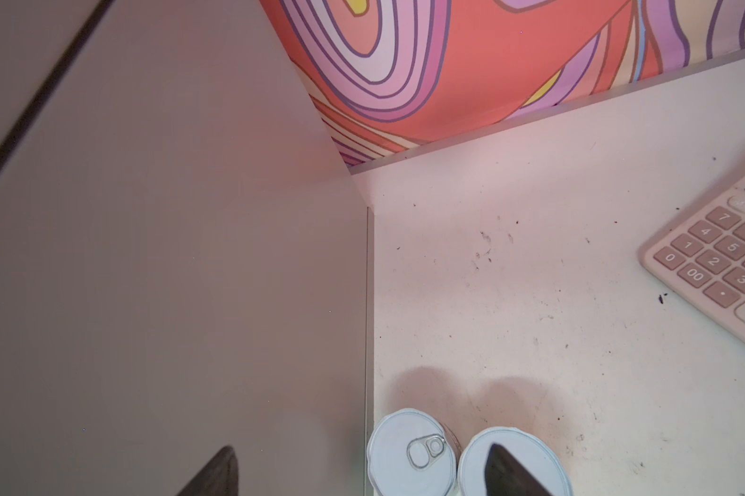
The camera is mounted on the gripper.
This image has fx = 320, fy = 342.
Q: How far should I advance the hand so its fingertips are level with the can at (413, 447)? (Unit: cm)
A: 11.7 centimetres
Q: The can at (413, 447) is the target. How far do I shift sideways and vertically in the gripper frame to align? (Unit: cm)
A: right: 5.0 centimetres, then down: 14.7 centimetres
